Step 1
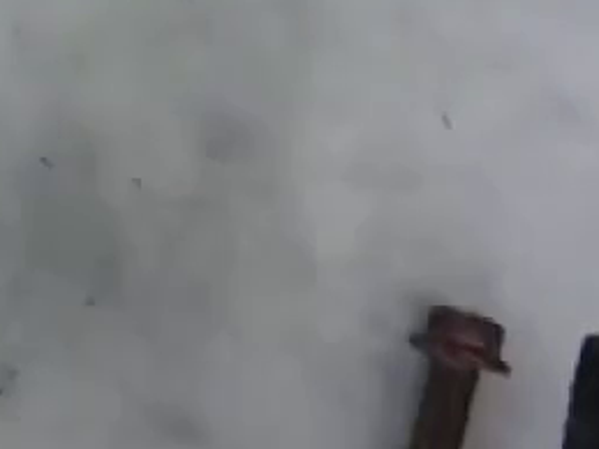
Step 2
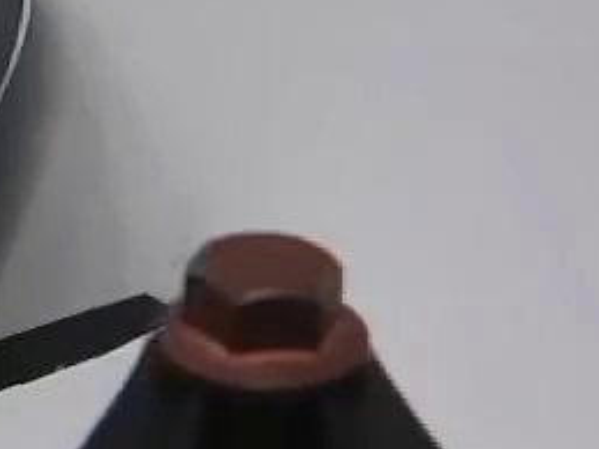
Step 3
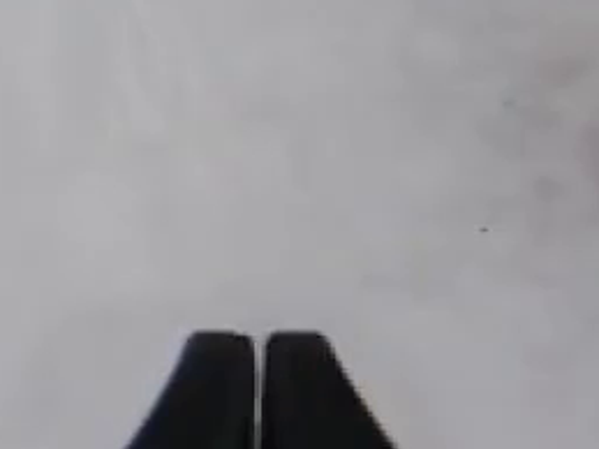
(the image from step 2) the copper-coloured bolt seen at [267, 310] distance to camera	0.102 metres
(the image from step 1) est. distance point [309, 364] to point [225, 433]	0.022 metres
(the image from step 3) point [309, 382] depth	0.104 metres
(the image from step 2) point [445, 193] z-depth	0.799 metres
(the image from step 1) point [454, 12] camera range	0.255 metres
